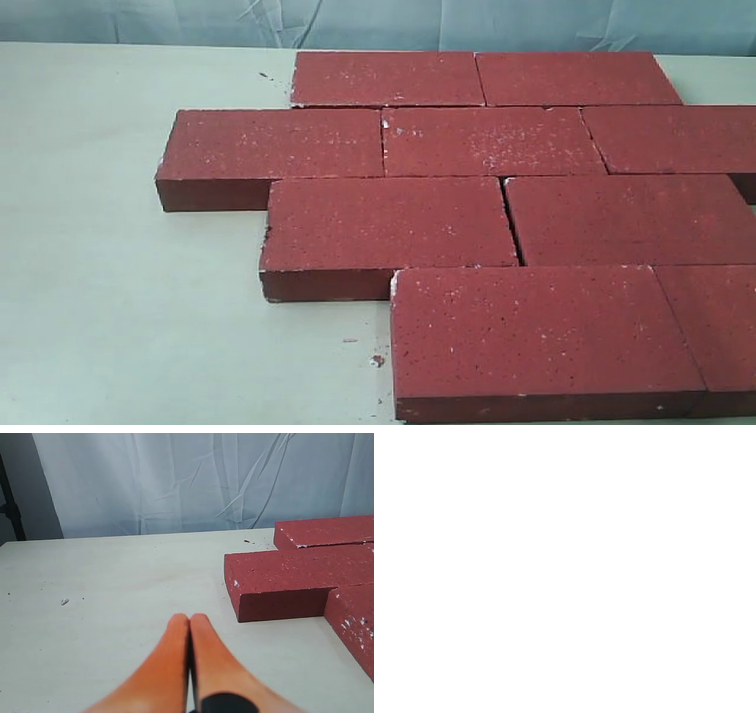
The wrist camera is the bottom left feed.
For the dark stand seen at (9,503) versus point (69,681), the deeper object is the dark stand seen at (9,503).
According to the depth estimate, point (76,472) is 0.684 metres from the camera.
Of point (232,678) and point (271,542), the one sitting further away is point (271,542).
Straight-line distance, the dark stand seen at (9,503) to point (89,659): 0.527 metres.
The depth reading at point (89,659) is 0.361 metres.
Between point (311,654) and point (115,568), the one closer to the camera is point (311,654).
